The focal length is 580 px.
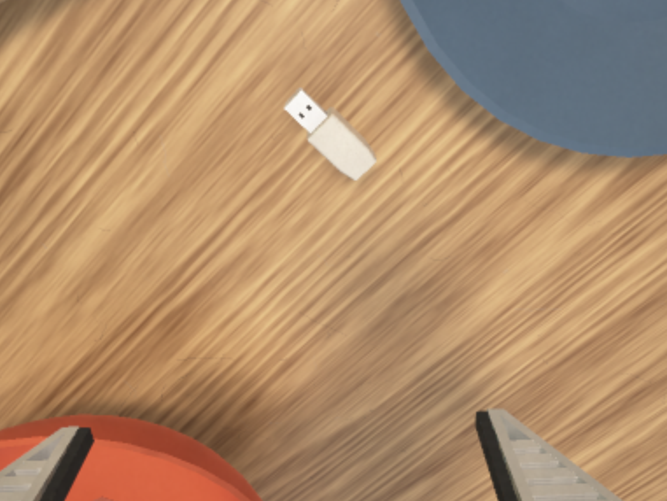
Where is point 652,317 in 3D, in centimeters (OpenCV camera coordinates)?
(13.6, 2.9, 24.1)

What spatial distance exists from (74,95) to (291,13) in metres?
0.076

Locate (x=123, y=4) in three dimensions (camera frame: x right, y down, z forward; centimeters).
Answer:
(-6.4, -7.5, 18.0)

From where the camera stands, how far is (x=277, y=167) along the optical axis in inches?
8.10

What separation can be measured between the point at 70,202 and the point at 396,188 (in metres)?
0.116

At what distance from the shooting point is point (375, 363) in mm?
247

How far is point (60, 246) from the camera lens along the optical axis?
217 mm

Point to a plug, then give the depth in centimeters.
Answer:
[331, 135], 18.8 centimeters

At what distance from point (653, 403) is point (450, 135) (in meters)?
0.168

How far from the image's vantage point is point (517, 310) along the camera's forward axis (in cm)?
23.7

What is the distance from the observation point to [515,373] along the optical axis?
253mm

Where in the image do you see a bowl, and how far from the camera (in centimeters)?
[156,498], 27.5 centimeters

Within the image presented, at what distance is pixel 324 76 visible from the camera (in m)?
0.192

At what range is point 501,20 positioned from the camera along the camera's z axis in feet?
0.571

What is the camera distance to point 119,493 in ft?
0.893

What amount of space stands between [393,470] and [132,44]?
0.215 metres
